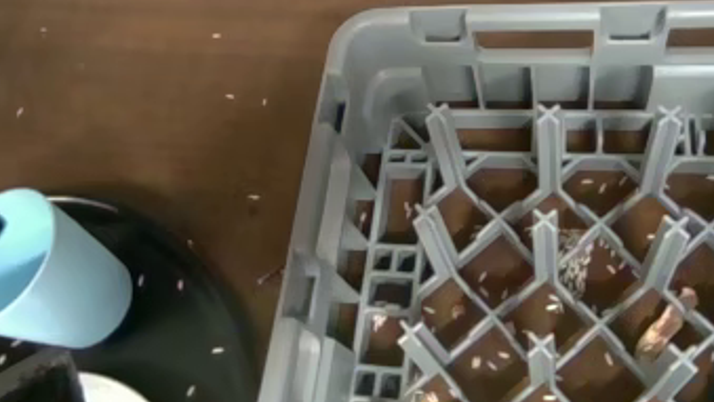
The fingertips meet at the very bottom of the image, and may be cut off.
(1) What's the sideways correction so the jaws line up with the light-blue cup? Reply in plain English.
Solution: About 179 mm to the left, I think.
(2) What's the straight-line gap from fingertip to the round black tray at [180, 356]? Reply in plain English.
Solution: Approximately 337 mm.
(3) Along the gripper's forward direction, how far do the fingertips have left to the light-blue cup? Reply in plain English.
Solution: Looks like 212 mm.
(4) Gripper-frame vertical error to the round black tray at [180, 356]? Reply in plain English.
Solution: It's 210 mm down in the gripper's frame.
